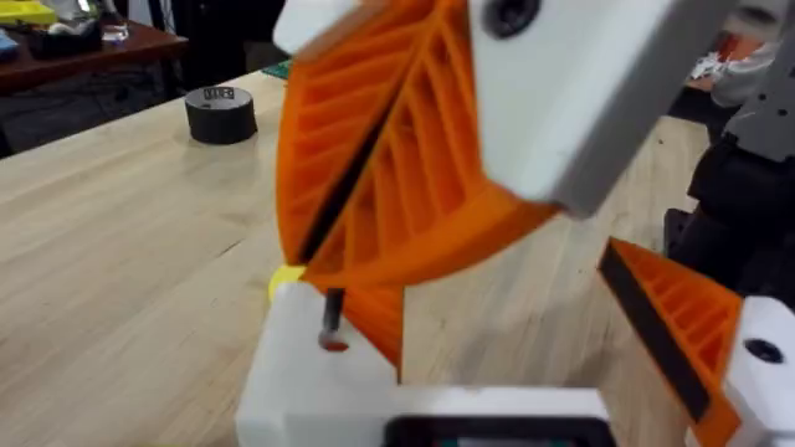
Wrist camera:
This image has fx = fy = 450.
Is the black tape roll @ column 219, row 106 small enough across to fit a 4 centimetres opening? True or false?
false
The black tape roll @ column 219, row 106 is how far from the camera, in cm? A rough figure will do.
58 centimetres
